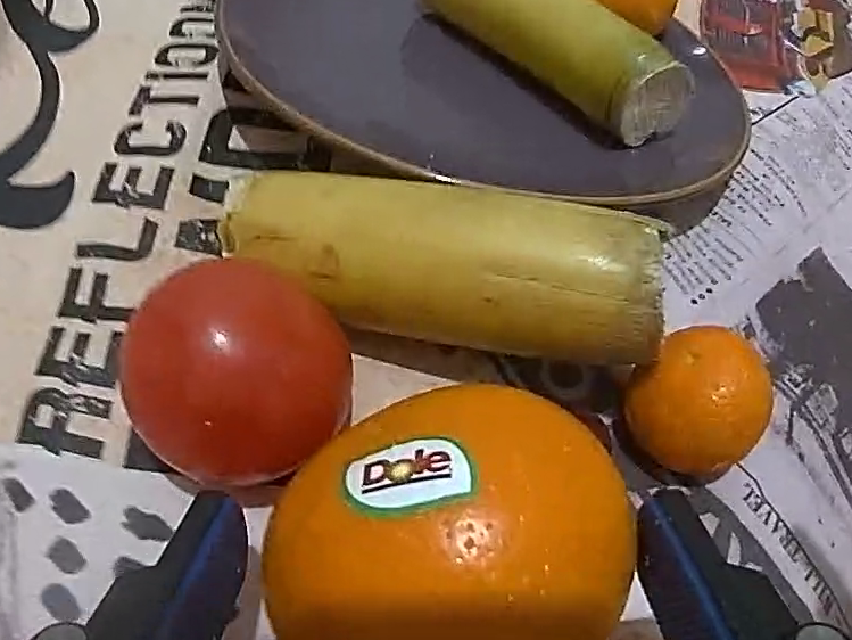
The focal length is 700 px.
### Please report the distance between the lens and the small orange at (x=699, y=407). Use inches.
6.0

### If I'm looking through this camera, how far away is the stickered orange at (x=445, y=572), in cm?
9.5

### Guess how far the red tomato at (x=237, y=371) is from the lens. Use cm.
12.5

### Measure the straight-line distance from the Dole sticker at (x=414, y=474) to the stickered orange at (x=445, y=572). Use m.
0.015

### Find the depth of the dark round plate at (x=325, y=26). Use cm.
23.5

